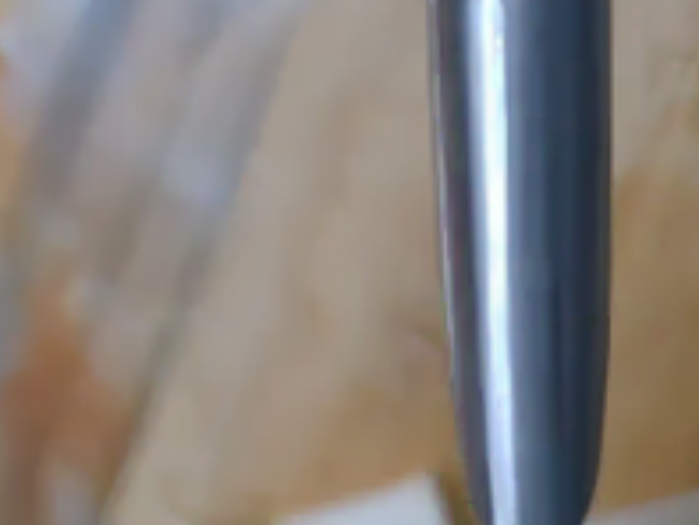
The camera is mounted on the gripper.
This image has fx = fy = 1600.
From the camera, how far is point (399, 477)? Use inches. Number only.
13.2
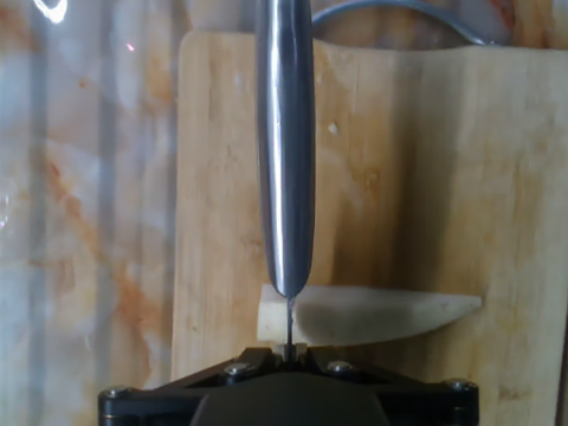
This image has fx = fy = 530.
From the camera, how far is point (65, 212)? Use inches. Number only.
12.8
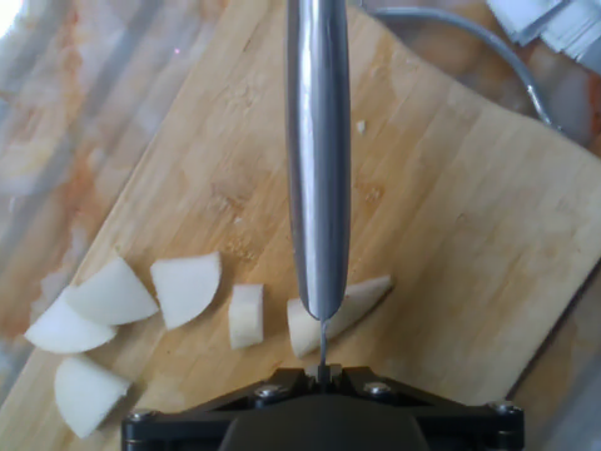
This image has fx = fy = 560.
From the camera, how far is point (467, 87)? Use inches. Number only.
11.8
